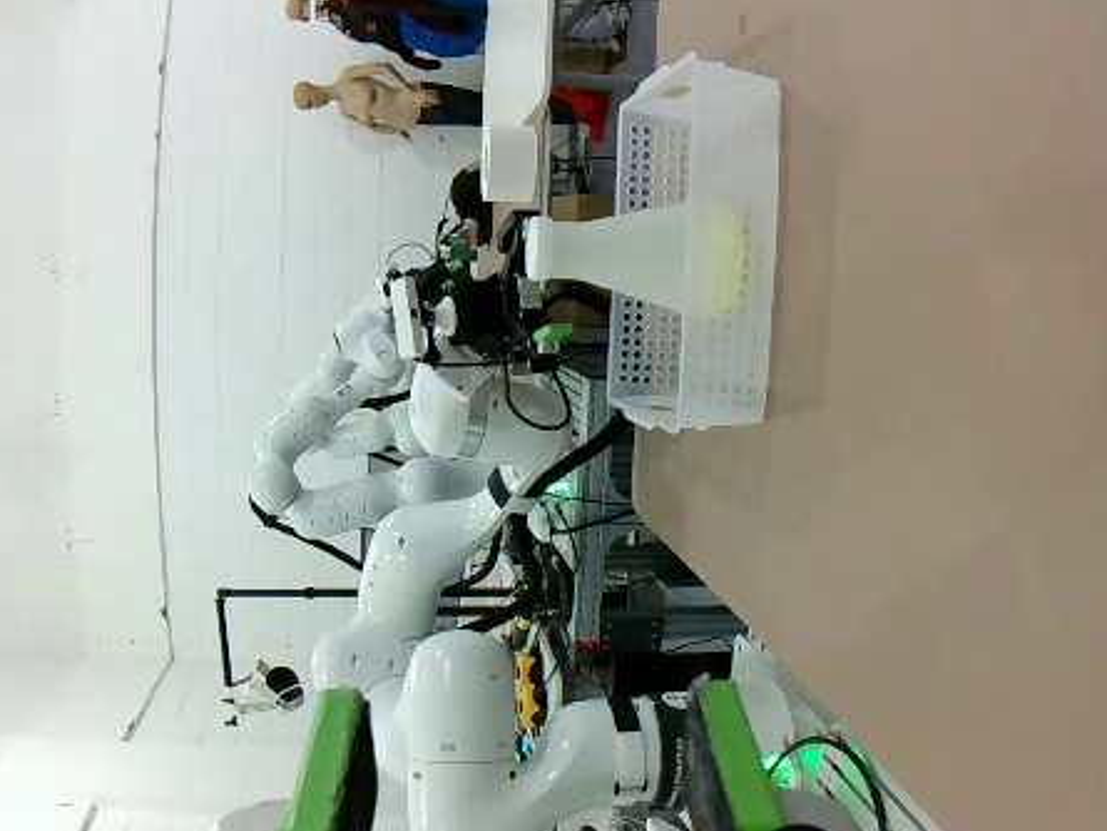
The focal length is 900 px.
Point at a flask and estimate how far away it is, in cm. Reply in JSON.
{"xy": [628, 252], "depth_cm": 70.7}
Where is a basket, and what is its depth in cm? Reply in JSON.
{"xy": [692, 389], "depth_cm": 70.1}
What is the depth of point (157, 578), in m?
4.854
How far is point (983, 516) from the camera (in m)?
0.406
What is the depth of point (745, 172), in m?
0.668
